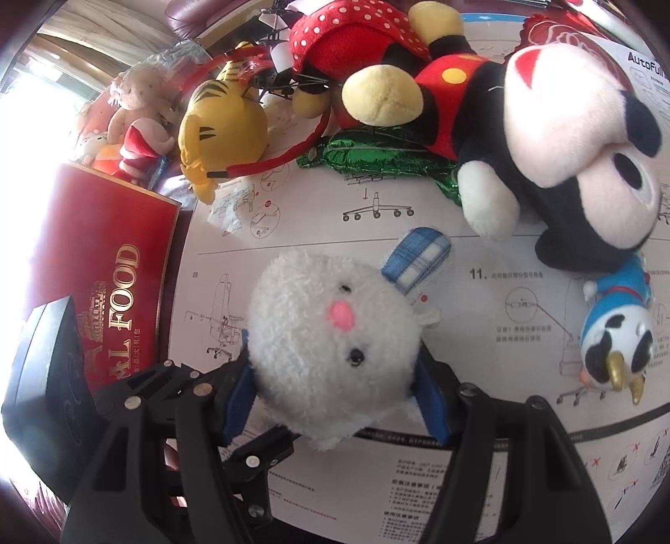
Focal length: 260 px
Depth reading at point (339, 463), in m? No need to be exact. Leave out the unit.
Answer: 0.14
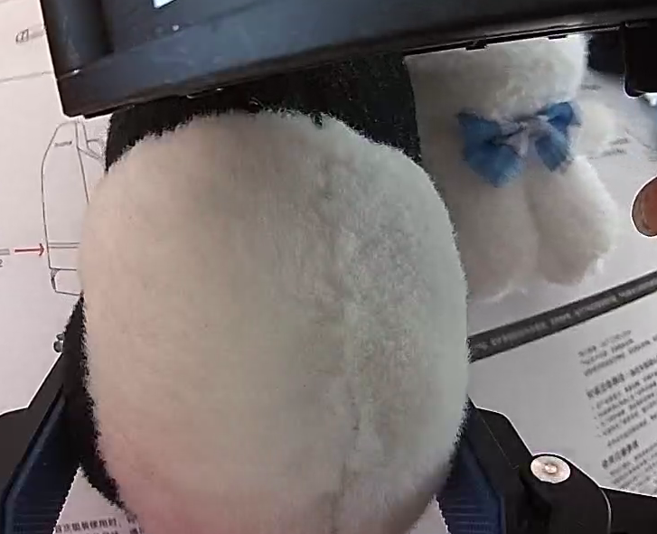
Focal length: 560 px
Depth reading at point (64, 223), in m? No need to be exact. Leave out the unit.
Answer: 0.17
